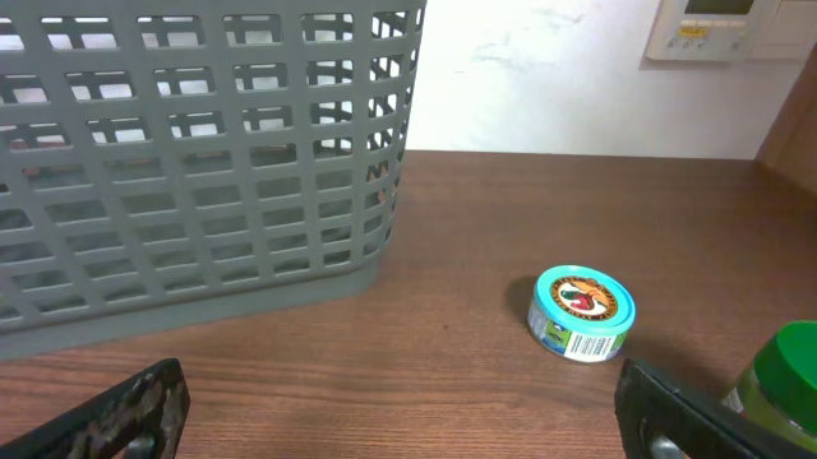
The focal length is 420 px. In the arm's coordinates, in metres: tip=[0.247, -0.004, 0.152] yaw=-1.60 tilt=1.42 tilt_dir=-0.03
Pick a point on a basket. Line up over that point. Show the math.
Basket: at (202, 182)
Where the gripper would land: below the image
Error right in the image ~ -0.116 m
Error up in the image ~ 0.152 m
Image right, in the arm's axes = (cos(yaw), sin(yaw)) = (cos(-1.60), sin(-1.60)) = (-0.029, -1.000)
Image up, in the arm's axes = (-sin(yaw), cos(yaw)) = (1.000, -0.029)
Move = error right * image right + error up * image up = -0.116 * (-0.029, -1.000) + 0.152 * (1.000, -0.029) = (0.155, 0.112) m
Target = tip + move = (0.247, -0.004) + (0.155, 0.112) = (0.402, 0.108) m
Distance to move = sqrt(0.155**2 + 0.112**2) = 0.191 m
Lined up to begin with (within 0.02 m)? 0.191 >= 0.02, so no
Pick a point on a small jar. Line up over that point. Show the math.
Small jar: at (582, 305)
Where the gripper would land: below the image
Error right in the image ~ 0.136 m
Error up in the image ~ 0.167 m
Image right, in the arm's axes = (cos(yaw), sin(yaw)) = (cos(-1.60), sin(-1.60)) = (-0.029, -1.000)
Image up, in the arm's axes = (-sin(yaw), cos(yaw)) = (1.000, -0.029)
Move = error right * image right + error up * image up = 0.136 * (-0.029, -1.000) + 0.167 * (1.000, -0.029) = (0.163, -0.141) m
Target = tip + move = (0.247, -0.004) + (0.163, -0.141) = (0.410, -0.145) m
Distance to move = sqrt(0.163**2 + (-0.141)**2) = 0.216 m
Lined up to begin with (within 0.02 m)? 0.216 >= 0.02, so no
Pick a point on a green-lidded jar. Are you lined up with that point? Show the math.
Green-lidded jar: at (772, 397)
Where the gripper would land: below the image
Error right in the image ~ 0.193 m
Error up in the image ~ 0.071 m
Image right, in the arm's axes = (cos(yaw), sin(yaw)) = (cos(-1.60), sin(-1.60)) = (-0.029, -1.000)
Image up, in the arm's axes = (-sin(yaw), cos(yaw)) = (1.000, -0.029)
Move = error right * image right + error up * image up = 0.193 * (-0.029, -1.000) + 0.071 * (1.000, -0.029) = (0.065, -0.195) m
Target = tip + move = (0.247, -0.004) + (0.065, -0.195) = (0.312, -0.199) m
Distance to move = sqrt(0.065**2 + (-0.195)**2) = 0.206 m
Lined up (within 0.02 m)? 0.206 >= 0.02, so no
